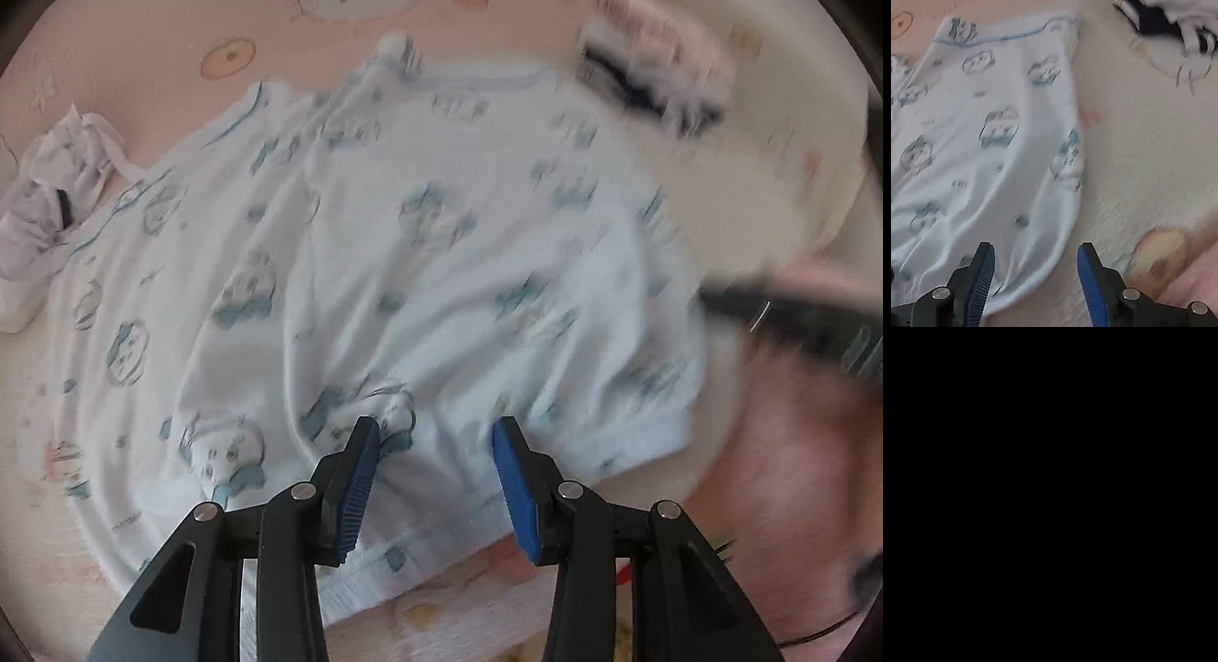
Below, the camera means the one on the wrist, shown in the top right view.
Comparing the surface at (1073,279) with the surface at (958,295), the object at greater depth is the surface at (1073,279).
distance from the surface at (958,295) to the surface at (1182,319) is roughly 8.9 cm
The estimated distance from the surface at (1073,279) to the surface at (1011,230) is 6.9 cm.
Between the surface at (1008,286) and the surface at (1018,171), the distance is 10.4 cm.
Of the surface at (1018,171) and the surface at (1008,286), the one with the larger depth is the surface at (1018,171).
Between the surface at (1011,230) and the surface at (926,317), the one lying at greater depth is the surface at (1011,230).
